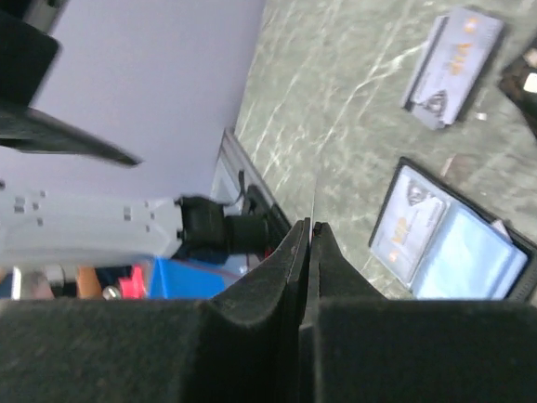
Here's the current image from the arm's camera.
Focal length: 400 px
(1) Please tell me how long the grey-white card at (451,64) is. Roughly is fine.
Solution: In the real world, the longest dimension of the grey-white card at (451,64) is about 10 centimeters.
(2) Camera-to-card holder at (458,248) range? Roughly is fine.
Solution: The camera is separated from the card holder at (458,248) by 32 centimeters.
